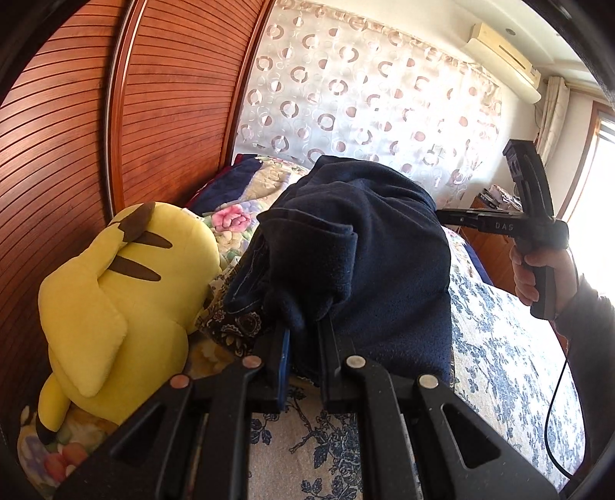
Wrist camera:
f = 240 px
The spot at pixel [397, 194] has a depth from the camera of 22.0 centimeters.
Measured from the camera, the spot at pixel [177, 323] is 24.9 centimeters away.
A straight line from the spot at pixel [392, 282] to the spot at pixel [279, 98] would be 190.1 centimeters long.
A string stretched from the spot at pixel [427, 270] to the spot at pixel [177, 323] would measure 27.1 centimeters.
